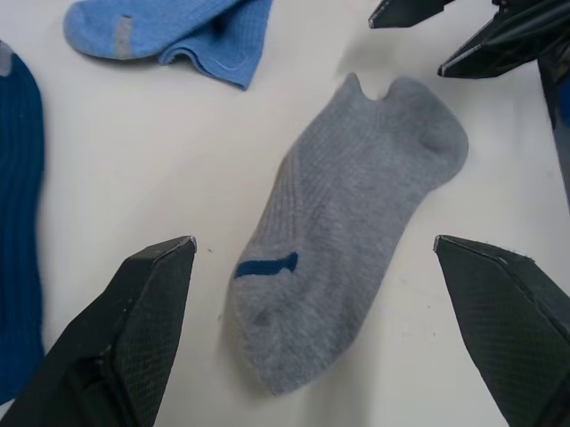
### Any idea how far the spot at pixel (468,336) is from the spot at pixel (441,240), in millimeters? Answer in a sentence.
Measured in 3D, the distance from the spot at pixel (468,336) to the spot at pixel (441,240) is 27 millimeters.

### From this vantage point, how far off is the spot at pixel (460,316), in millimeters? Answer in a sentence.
The spot at pixel (460,316) appears at a camera distance of 89 millimeters.

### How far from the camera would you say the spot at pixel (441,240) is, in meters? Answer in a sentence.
Looking through the camera, the spot at pixel (441,240) is about 0.10 meters away.

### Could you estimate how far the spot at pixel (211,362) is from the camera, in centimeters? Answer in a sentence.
The spot at pixel (211,362) has a depth from the camera of 12 centimeters.

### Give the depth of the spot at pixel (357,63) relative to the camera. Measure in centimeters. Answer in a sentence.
From the lens, the spot at pixel (357,63) is about 26 centimeters away.

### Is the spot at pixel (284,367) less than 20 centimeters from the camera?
Yep.

